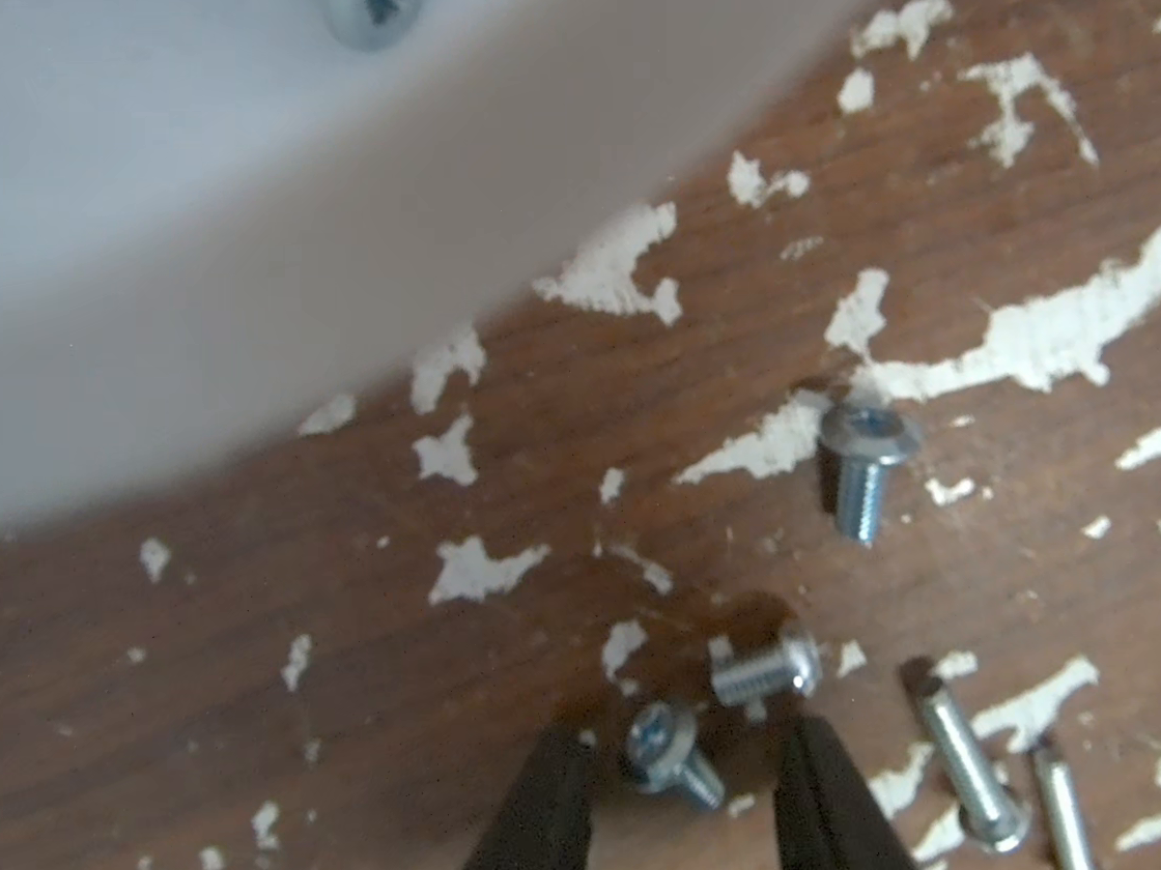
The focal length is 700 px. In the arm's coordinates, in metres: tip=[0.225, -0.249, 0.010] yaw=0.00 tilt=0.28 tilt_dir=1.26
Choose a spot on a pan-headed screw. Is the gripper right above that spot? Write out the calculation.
Pan-headed screw: pixel (781, 668)
Where the gripper would land: (676, 754)
Gap right in the image ≈ 0.013 m
Gap up in the image ≈ 0.015 m
Image right, in the arm's axes = (cos(yaw), sin(yaw)) = (cos(0.00), sin(0.00)) = (1.000, 0.000)
Image up, in the arm's axes = (-sin(yaw), cos(yaw)) = (0.000, 1.000)
Move = gap right × image right + gap up × image up = 0.013 × (1.000, 0.000) + 0.015 × (0.000, 1.000) = (0.013, 0.015) m
New position = tip + move = (0.225, -0.249) + (0.013, 0.015) = (0.238, -0.234) m
Length of the move = √(0.013² + 0.015²) = 0.01985 m
Lined up (within 0.02 m)? 0.01985 < 0.02, so yes
